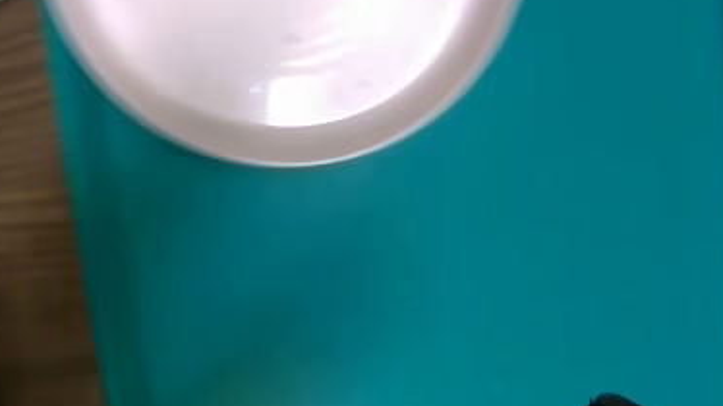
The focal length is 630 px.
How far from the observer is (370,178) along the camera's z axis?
0.890 ft

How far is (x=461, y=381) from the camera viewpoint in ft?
0.947

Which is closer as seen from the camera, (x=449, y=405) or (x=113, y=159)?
(x=113, y=159)

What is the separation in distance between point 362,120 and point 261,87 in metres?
0.043

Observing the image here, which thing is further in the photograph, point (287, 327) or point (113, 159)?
point (287, 327)

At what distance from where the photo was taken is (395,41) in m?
0.264

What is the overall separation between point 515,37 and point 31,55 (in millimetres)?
203

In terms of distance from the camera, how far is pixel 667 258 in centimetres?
30.5

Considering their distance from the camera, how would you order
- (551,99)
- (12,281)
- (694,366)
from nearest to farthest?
(12,281) → (551,99) → (694,366)

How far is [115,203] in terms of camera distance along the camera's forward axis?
9.78 inches

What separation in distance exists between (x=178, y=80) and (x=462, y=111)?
121 mm

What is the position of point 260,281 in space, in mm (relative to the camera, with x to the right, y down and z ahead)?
(-44, 33, 265)

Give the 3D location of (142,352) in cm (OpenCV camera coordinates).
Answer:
(-9.3, 6.3, 25.7)

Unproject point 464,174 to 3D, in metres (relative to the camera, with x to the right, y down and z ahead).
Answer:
(0.044, -0.012, 0.280)

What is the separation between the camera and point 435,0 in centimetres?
26.6

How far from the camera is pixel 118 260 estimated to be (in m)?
0.250

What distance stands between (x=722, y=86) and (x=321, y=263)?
197 mm

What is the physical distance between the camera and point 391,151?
0.892ft

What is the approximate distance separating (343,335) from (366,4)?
14.1cm

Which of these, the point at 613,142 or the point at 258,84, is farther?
the point at 613,142

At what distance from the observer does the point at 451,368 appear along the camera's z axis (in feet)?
0.942

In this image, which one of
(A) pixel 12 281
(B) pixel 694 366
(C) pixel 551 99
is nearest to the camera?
(A) pixel 12 281

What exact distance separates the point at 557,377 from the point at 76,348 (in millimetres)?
214
